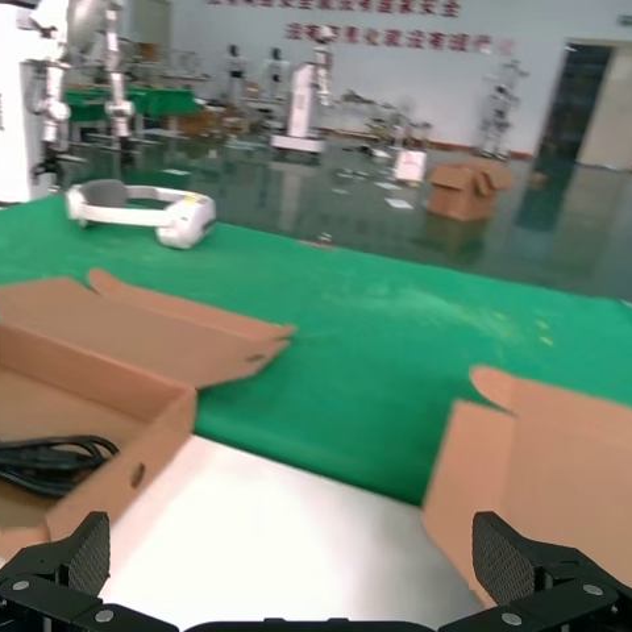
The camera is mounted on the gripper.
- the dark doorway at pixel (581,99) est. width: 0.39 metres.
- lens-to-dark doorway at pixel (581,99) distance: 5.11 metres.
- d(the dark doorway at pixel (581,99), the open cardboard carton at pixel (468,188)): 2.89 metres.
